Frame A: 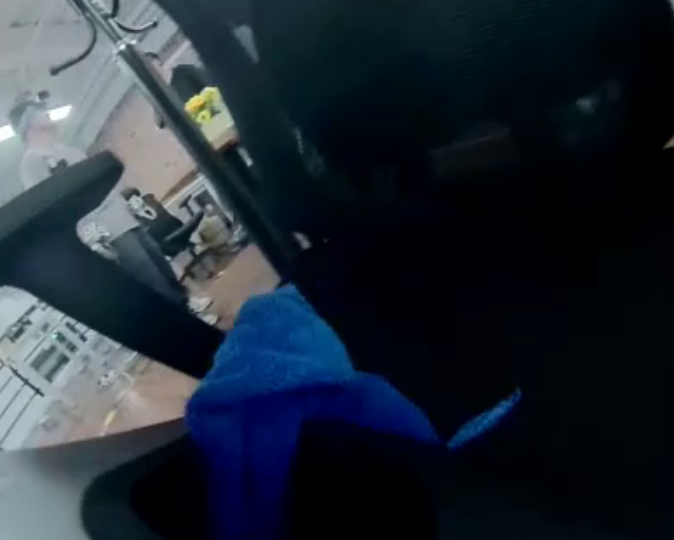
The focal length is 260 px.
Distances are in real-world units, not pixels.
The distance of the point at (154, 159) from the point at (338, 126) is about three hundred thirty-three centimetres.
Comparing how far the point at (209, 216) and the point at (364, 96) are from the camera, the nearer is the point at (364, 96).
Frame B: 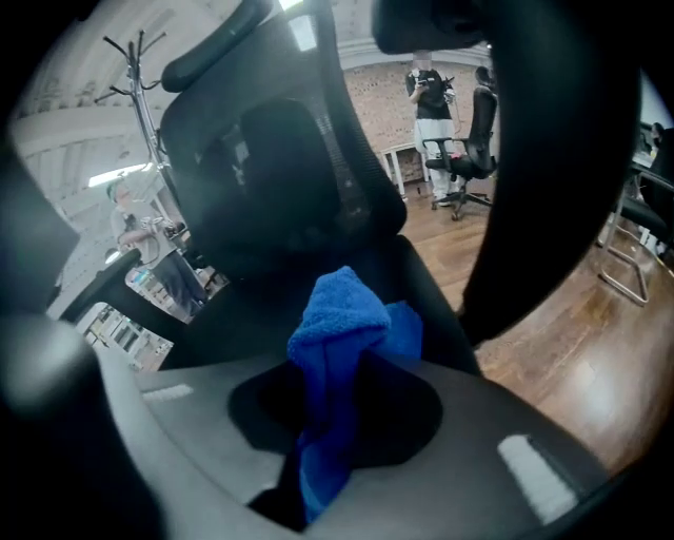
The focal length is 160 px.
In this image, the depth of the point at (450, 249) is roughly ninety-five centimetres.
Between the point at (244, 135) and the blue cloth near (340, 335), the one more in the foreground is the blue cloth near (340, 335).
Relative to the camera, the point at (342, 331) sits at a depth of eight centimetres.
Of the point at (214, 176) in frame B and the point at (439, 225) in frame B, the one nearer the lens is the point at (214, 176) in frame B.
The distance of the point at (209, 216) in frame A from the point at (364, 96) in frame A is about two hundred fifty-five centimetres.
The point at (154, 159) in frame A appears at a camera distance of two hundred fifty-two centimetres.
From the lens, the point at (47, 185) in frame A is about eleven centimetres away.
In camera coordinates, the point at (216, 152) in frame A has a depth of forty-two centimetres.
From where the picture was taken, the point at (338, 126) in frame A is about twenty-four centimetres away.
